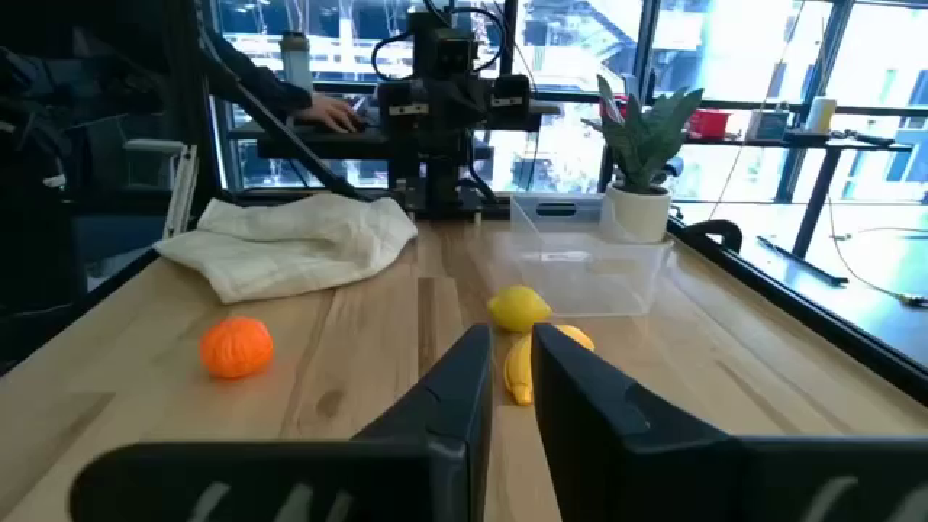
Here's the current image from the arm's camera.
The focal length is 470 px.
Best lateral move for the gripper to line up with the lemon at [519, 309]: right.
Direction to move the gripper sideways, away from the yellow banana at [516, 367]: left.
